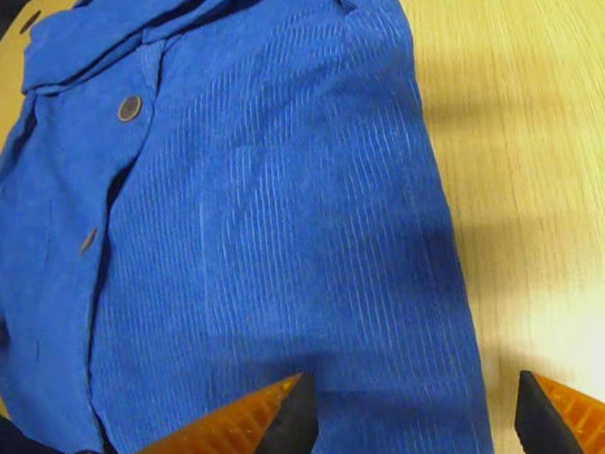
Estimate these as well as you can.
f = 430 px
distance from camera to point (177,408): 189 mm.
the garment @ (243,180) distance from viewpoint: 212 mm.
depth difference (point (253,308) farther than point (532,282)): 35 mm.
point (424,248) z-depth: 171 mm.
distant one of point (377,142), point (330,20): Point (330,20).
the garment @ (243,180) → point (330,20) length: 128 mm.
depth at point (501,34): 195 mm.
